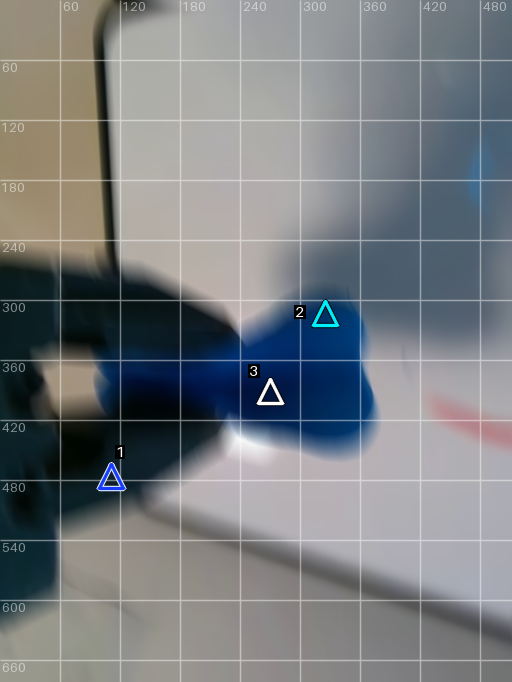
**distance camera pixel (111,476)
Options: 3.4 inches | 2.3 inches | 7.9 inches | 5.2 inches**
3.4 inches

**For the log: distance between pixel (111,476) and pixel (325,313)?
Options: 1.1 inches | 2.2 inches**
2.2 inches

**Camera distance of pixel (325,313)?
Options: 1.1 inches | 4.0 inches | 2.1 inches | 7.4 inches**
4.0 inches

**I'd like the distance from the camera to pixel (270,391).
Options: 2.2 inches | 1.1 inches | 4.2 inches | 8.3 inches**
4.2 inches

